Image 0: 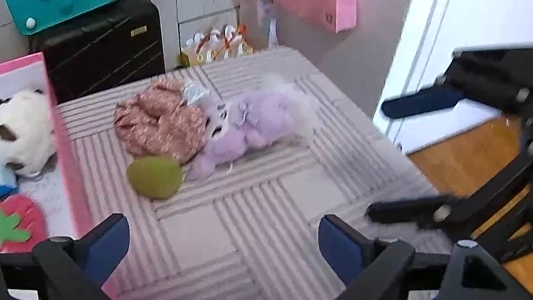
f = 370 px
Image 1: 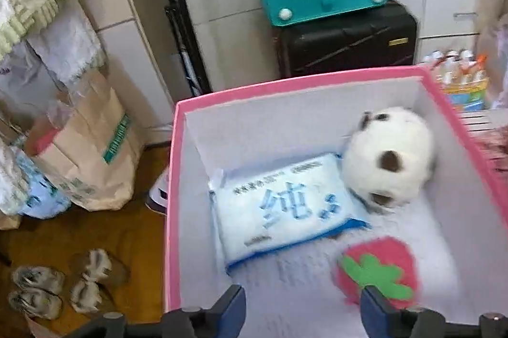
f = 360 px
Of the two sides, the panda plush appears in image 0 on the left.
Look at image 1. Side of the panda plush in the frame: right.
